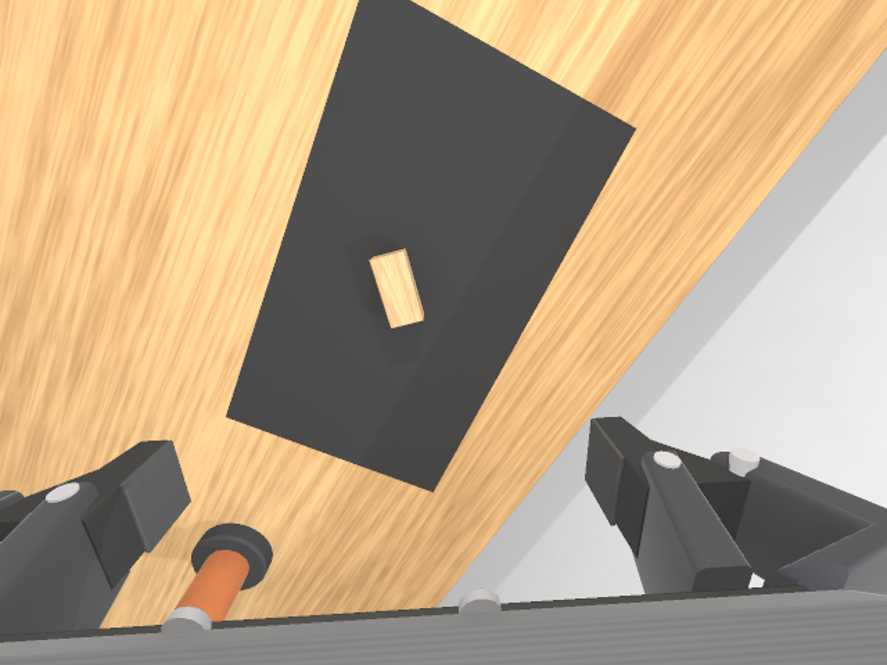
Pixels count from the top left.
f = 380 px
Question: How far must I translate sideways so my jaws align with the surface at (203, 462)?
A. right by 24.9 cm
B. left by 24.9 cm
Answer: B

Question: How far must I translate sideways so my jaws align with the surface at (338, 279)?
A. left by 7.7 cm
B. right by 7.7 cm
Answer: A

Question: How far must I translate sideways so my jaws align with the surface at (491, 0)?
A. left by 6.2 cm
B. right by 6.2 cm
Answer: B

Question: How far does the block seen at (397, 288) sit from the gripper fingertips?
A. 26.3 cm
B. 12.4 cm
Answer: A

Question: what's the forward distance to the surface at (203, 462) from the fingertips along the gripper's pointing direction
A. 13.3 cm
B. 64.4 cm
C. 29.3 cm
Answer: C

